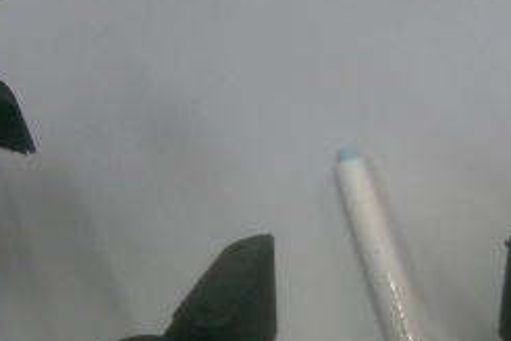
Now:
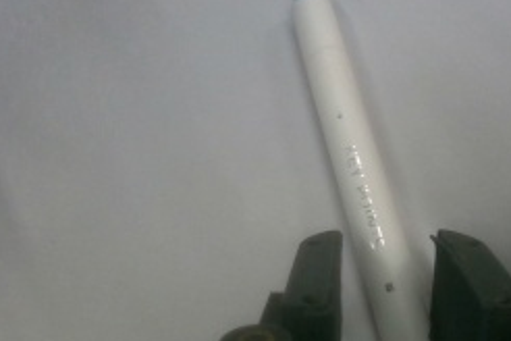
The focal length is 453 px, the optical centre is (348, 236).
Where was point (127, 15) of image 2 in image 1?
[213, 172]
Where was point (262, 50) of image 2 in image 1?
[315, 198]
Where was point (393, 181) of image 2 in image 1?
[419, 299]
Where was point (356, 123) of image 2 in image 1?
[389, 258]
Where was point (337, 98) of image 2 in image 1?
[375, 239]
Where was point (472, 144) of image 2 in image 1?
[477, 268]
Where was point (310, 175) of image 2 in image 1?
[356, 295]
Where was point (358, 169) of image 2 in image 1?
[393, 293]
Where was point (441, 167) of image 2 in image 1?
[454, 287]
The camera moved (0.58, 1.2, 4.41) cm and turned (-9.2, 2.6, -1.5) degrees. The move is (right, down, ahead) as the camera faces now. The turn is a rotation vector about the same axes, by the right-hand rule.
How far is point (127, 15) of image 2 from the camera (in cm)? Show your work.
Match in image 1: (213, 172)
Lens distortion: small
With the camera's turn undone = (213, 172) rotated by (9.2, -2.6, 1.5) degrees = (187, 90)
Shift in y = 90 - 15 = 75 px
Pixels from centre = 90 - 236 = -146 px
Depth = (focal length * move down - pixels from centre * move ahead) / shift = (453 * 1.2 - (-146) * 4.41) / 75 = (543.6 - (-643.86)) / 75 = 1187.46 / 75 = 15.8 cm
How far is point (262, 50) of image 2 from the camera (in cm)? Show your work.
Match in image 1: (315, 198)
Lens distortion: small
With the camera's turn undone = (315, 198) rotated by (9.2, -2.6, 1.5) degrees = (295, 122)
Shift in y = 122 - 50 = 72 px
Pixels from centre = 122 - 236 = -114 px
Depth = (focal length * move down - pixels from centre * move ahead) / shift = (453 * 1.2 - (-114) * 4.41) / 72 = (543.6 - (-502.74)) / 72 = 1046.34 / 72 = 14.5 cm
